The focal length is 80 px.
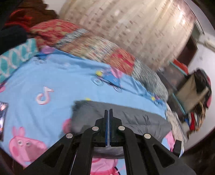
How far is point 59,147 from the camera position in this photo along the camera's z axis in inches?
1.92

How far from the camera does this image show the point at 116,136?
2.75 inches

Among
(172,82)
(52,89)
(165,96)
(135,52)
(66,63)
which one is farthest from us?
(135,52)

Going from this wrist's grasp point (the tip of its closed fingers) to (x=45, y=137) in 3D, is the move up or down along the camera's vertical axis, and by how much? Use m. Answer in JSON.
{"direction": "down", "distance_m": 0.107}

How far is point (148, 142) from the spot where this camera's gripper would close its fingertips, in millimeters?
84

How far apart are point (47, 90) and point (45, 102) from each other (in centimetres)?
7.2

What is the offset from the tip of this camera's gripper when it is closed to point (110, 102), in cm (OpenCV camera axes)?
(1.3, 2.7, 32.1)

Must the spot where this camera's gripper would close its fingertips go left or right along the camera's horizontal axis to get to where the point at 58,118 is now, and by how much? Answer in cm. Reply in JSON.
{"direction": "left", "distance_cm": 17.4}

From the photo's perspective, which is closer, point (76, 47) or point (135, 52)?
point (76, 47)

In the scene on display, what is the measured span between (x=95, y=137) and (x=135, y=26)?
1404 millimetres

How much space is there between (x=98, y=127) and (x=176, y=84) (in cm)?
136.8

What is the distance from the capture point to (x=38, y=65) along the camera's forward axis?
369 millimetres

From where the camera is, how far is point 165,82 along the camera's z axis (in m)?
1.120

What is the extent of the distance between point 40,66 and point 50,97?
271 millimetres

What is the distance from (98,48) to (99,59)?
120mm

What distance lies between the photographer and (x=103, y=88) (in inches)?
20.64

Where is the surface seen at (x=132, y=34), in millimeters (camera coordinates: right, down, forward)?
(374, -876, 1016)

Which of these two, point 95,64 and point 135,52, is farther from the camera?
point 135,52

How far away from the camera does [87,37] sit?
2.076 ft

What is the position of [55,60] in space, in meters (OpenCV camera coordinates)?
(-0.362, -0.217, 0.466)

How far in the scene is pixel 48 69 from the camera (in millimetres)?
390

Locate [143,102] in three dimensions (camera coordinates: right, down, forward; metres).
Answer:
(0.289, 0.091, 0.618)

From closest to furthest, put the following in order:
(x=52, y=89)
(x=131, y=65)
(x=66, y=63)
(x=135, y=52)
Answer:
1. (x=52, y=89)
2. (x=66, y=63)
3. (x=131, y=65)
4. (x=135, y=52)

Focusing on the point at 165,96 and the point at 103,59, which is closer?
the point at 103,59

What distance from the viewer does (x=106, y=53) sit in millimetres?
636

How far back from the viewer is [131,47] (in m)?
1.165

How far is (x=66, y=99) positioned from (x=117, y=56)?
0.572 meters
